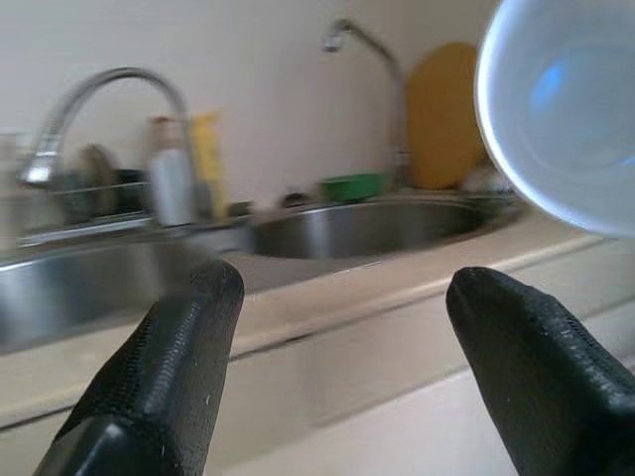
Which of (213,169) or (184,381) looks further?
(213,169)

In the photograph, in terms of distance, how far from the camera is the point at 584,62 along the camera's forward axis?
0.190 metres

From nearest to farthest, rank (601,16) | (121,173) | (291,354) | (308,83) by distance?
(601,16) → (291,354) → (121,173) → (308,83)

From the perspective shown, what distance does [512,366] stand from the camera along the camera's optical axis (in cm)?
7.4

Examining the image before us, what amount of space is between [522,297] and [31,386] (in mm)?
262

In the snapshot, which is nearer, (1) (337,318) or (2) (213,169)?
(1) (337,318)

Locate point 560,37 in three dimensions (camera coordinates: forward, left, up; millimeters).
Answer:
(190, -113, 95)

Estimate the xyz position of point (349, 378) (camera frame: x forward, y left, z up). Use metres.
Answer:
(0.286, -0.020, -0.100)

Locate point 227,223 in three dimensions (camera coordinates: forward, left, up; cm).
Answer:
(68.3, 15.8, 2.2)

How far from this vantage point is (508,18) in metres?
0.183

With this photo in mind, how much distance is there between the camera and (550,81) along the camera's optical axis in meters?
0.195

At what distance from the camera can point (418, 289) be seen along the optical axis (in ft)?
0.993

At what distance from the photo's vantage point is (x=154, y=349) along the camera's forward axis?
0.063 m

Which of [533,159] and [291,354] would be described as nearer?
[533,159]

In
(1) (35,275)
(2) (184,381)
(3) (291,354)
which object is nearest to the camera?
(2) (184,381)

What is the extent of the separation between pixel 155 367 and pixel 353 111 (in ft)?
2.974

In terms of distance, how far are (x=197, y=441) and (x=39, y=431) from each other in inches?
7.79

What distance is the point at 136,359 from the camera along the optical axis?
6.2cm

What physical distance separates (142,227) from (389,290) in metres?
0.541

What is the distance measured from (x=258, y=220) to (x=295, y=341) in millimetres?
499

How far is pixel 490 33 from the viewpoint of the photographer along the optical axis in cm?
18.3

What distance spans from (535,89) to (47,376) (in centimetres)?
30.8

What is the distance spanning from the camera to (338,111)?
0.895 meters
